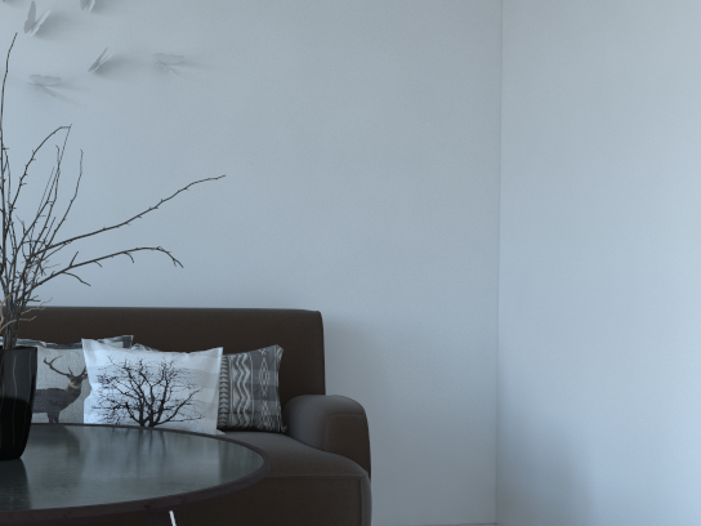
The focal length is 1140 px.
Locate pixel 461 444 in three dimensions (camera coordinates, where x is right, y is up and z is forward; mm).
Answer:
(434, -705, 4483)

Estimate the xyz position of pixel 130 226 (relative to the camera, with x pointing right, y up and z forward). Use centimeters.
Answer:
(-80, 13, 414)

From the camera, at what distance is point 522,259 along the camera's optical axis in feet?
14.2

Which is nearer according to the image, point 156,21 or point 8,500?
point 8,500

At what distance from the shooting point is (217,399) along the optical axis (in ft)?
12.1

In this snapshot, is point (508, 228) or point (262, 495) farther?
point (508, 228)

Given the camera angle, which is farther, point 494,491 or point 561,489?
point 494,491

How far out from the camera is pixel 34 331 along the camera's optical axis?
3798 mm

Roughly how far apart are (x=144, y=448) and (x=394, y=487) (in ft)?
5.33

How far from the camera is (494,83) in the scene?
4.53m

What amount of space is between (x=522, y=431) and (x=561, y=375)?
39 centimetres

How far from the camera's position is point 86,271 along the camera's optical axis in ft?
13.4

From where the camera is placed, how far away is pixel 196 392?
3.62m

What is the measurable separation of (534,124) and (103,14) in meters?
1.63

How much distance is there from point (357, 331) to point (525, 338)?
0.63m

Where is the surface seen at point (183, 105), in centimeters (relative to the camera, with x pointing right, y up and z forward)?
(-62, 58, 419)

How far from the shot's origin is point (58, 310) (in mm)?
3864

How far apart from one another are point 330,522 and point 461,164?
170 cm

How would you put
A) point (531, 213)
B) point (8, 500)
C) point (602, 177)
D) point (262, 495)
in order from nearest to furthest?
point (8, 500) < point (262, 495) < point (602, 177) < point (531, 213)

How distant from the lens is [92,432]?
3.25m

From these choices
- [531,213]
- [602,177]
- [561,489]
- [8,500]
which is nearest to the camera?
[8,500]

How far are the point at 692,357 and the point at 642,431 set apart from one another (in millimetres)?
359

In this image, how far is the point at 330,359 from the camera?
434cm
